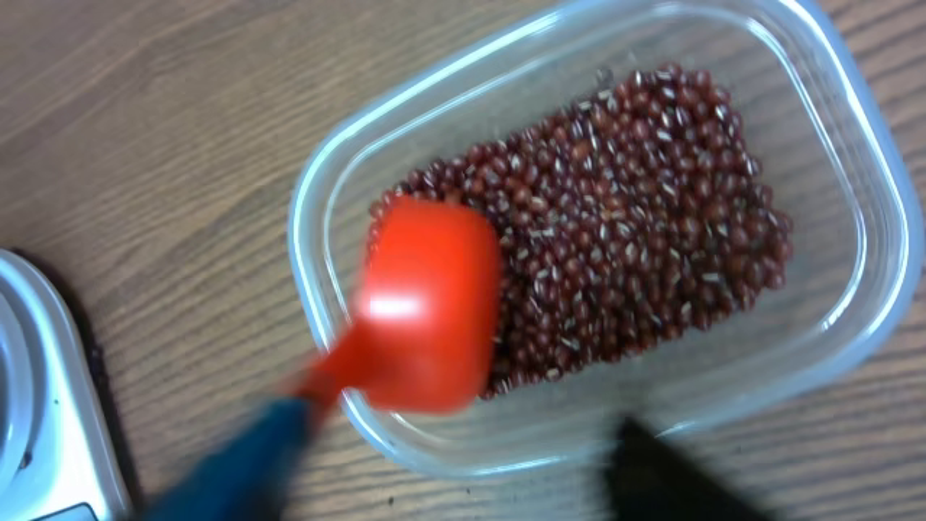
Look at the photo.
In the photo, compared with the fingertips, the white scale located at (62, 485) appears lower.
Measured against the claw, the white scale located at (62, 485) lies left.
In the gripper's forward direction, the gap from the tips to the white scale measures 9.8 centimeters.
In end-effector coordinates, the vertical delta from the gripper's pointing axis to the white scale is 13.7 centimeters down.
